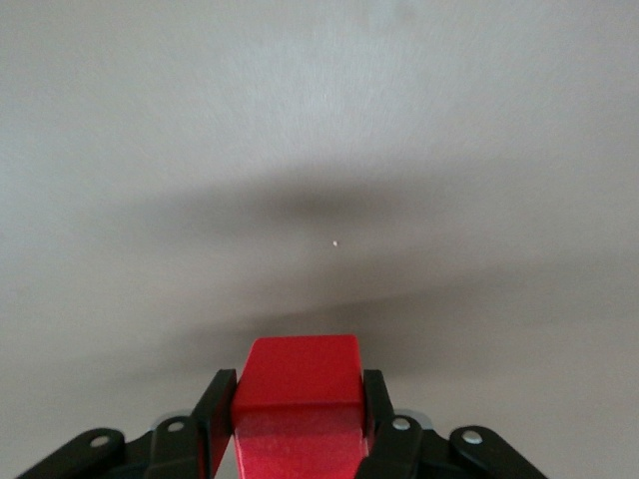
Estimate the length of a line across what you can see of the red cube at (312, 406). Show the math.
Actual size ≈ 4.6 cm
Edges: (232, 406), (363, 406)
Size in pixels = 363 - 232 = 131 px
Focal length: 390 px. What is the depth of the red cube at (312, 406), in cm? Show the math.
Depth = focal length * actual size / size in pixels = 390 * 4.6 / 131 = 13.7 cm
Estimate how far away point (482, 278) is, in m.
0.214
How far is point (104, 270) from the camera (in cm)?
21.2
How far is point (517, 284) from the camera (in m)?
0.215
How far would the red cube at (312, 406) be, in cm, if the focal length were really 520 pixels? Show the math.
Depth = focal length * actual size / size in pixels = 520 * 4.6 / 131 = 18.3 cm
